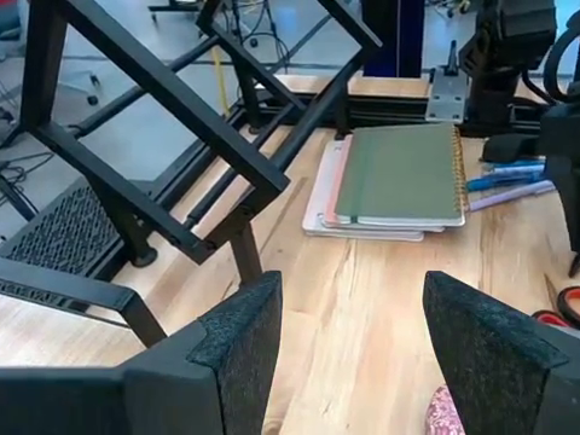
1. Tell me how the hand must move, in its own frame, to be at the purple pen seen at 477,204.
16.2 centimetres right, 7.5 centimetres down, 31.6 centimetres forward
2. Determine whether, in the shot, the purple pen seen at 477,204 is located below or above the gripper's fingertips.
Above
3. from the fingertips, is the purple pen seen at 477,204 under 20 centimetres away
Nope
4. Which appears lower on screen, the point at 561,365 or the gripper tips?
The point at 561,365
